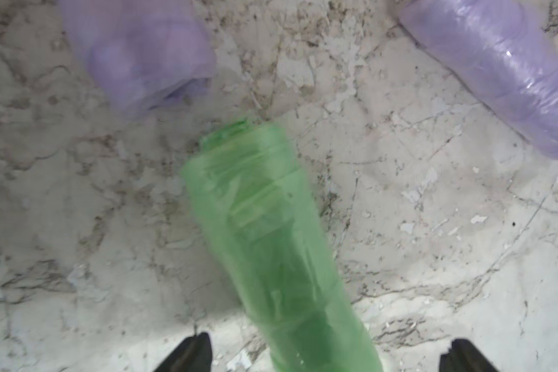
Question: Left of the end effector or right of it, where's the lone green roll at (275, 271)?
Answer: The lateral correction needed for the lone green roll at (275, 271) is to the left.

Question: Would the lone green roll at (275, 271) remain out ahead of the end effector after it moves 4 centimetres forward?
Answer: No

